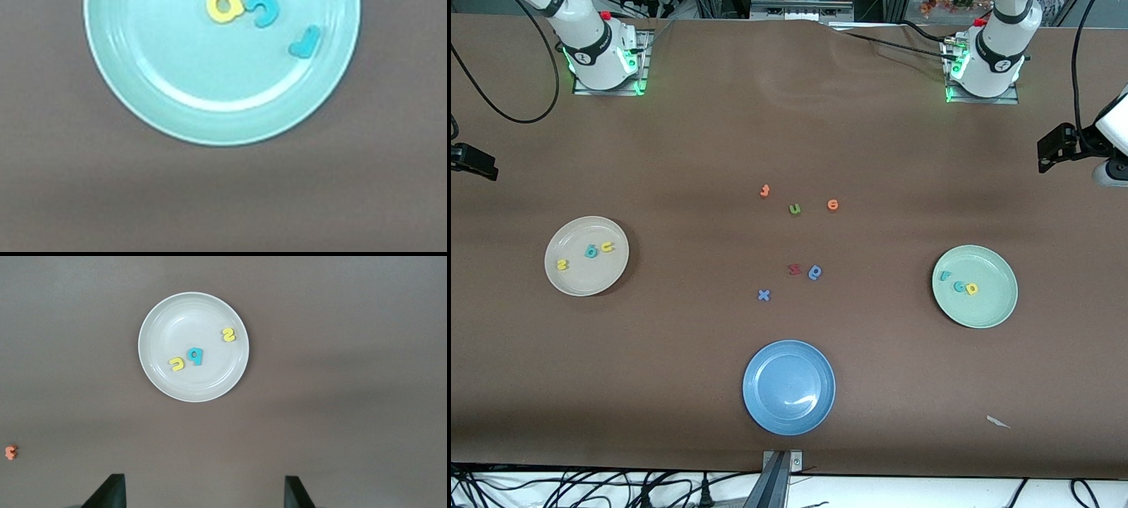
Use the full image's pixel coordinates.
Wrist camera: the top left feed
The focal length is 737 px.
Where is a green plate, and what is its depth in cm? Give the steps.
Pixel: (171, 72)
Edges: (82, 7), (360, 7)
Size in pixels = 360 - 82 = 278 px
Physical size ≈ 19.9 cm
Distance from the camera = focal length · physical size / size in pixels = 737 · 19.9 / 278 = 52.8 cm
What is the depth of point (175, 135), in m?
0.55
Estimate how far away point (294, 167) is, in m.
0.57
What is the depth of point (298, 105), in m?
0.55
